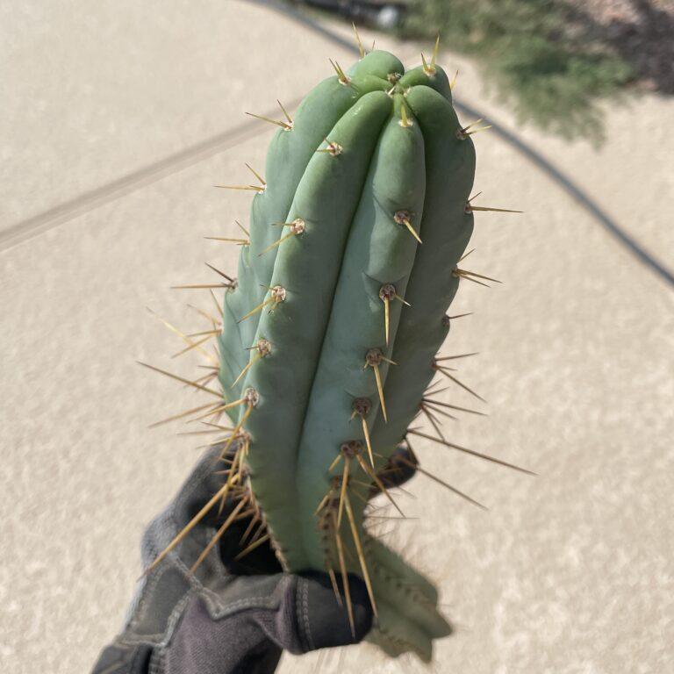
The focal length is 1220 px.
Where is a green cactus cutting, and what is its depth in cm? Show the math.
Position in the image: (348, 321)
Opposite edges: (370, 53), (370, 637)
Size in the image = 637 - 53 = 584 px
Actual size ≈ 19.7 cm
Depth = focal length · actual size / size in the image = 1220 · 19.7 / 584 = 41.2 cm
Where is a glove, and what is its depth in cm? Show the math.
Position in the image: (229, 594)
Opposite edges: (100, 655), (411, 476)
Size in the image = √((411 - 100)² + (655 - 476)²) = 359 px
Actual size ≈ 15.0 cm
Depth = focal length · actual size / size in the image = 1220 · 15.0 / 359 = 51.0 cm
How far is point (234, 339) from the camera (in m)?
0.463
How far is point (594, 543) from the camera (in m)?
0.631
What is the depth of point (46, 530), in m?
0.629
